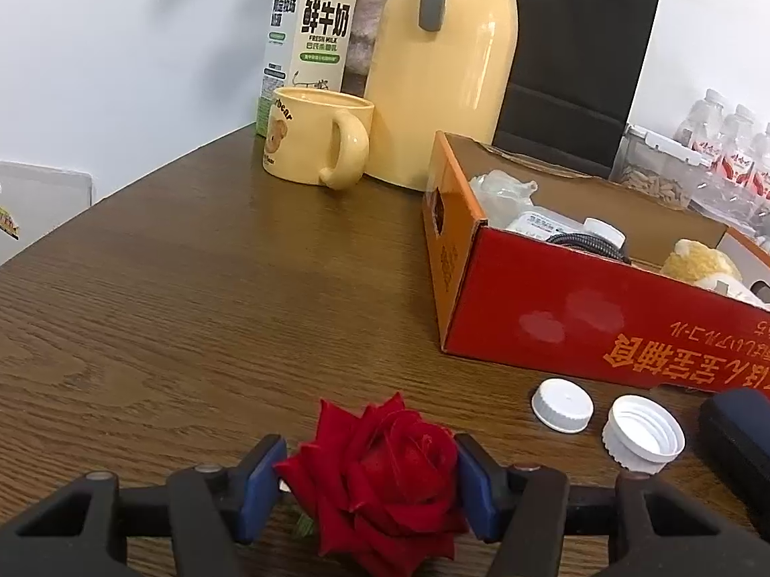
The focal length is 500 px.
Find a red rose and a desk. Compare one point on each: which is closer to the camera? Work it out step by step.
Red rose: at (373, 484), depth: about 12.5 cm
Desk: at (137, 311), depth: about 23.3 cm
Compare the depths: 12.5 < 23.3
Closer to the camera: red rose
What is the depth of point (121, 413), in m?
0.18
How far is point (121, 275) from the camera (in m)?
0.26
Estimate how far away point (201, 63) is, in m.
0.67
